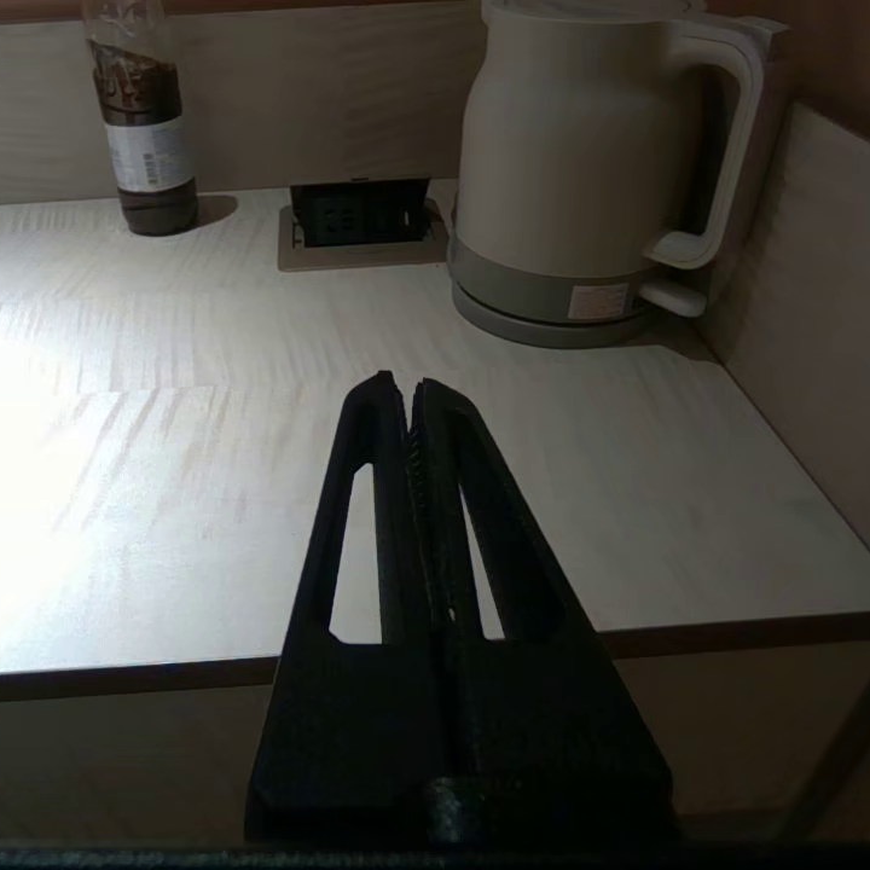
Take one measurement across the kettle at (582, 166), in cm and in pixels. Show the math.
Real span ≈ 16.7 cm
Endpoints: (462, 150), (748, 190)
Span in pixels = √((748 - 462)² + (190 - 150)²) = 289 px
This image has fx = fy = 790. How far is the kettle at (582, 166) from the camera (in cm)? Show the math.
Depth = focal length · real span / span in pixels = 790 · 16.7 / 289 = 45.7 cm
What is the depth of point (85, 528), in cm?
38.6
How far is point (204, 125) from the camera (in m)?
0.689
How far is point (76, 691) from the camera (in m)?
0.327
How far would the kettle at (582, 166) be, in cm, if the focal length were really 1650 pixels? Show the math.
Depth = focal length · real span / span in pixels = 1650 · 16.7 / 289 = 95.3 cm
